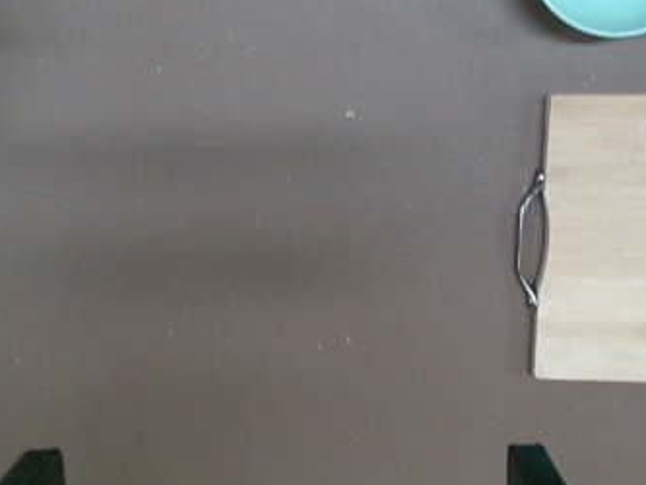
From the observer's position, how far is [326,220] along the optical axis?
623mm

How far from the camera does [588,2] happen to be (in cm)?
54.0

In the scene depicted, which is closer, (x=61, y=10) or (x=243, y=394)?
(x=61, y=10)

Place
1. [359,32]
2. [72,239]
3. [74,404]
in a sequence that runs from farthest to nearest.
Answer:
[74,404]
[72,239]
[359,32]

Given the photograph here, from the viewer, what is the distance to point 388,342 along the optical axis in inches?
25.52

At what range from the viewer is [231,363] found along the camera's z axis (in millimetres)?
666

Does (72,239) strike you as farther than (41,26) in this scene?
Yes

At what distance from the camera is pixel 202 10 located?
0.59 metres

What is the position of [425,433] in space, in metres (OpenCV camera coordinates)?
(0.090, 0.166, 0.668)

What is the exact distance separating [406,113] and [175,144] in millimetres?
191

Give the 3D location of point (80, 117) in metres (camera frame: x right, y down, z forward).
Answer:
(-0.200, -0.104, 0.617)

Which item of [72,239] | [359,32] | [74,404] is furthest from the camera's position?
[74,404]

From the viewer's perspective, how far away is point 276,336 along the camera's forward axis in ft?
2.15

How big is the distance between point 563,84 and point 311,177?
21.4 centimetres

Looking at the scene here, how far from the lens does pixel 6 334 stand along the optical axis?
67.6 centimetres

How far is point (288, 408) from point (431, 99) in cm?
29.5

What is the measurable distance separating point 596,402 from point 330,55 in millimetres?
369

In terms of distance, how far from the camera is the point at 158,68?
0.60 metres

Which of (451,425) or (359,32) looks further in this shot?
(451,425)

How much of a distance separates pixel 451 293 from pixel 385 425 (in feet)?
0.44

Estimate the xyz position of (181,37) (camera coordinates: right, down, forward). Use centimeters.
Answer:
(-11.3, -16.5, 59.3)

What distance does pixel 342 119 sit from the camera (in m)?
0.60

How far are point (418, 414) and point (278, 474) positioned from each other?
0.455ft
